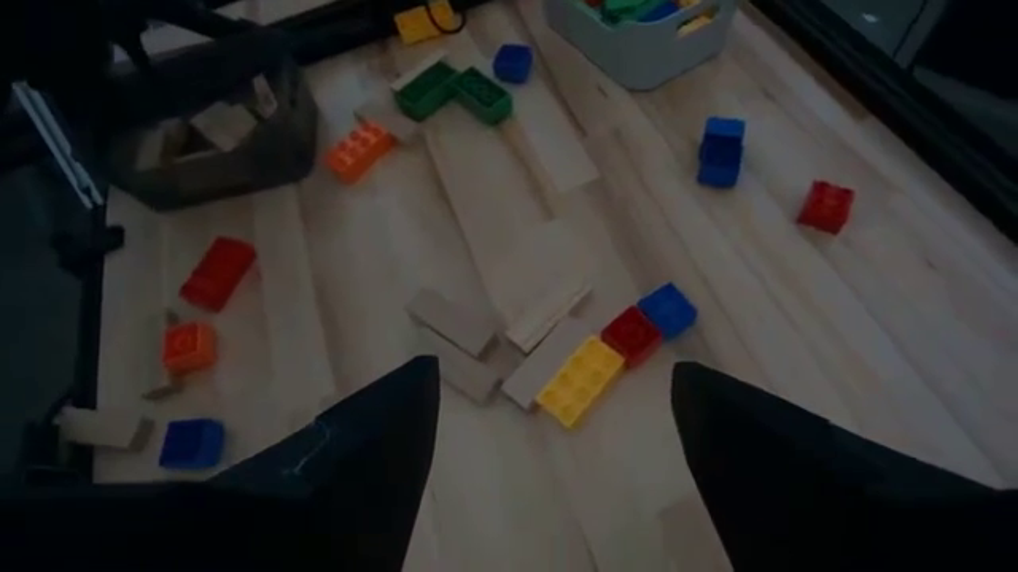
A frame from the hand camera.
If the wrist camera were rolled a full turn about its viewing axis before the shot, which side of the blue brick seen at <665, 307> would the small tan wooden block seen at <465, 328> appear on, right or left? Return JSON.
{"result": "left"}
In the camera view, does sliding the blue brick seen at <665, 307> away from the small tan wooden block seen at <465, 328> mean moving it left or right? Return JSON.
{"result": "right"}
